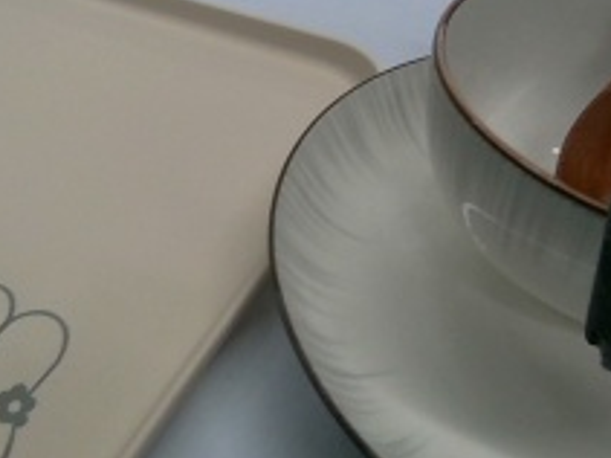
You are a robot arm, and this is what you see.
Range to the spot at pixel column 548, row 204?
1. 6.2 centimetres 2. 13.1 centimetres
2
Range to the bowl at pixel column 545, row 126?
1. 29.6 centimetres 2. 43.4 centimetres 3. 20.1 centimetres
3
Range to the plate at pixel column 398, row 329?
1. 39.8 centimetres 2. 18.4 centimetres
2
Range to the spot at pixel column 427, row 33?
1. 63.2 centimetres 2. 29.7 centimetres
2
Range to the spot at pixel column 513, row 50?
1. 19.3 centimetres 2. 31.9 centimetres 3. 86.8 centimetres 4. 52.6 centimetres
1
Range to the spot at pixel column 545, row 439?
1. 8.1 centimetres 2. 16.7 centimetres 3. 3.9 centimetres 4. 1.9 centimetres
2
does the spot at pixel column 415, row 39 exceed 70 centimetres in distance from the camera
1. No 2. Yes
1
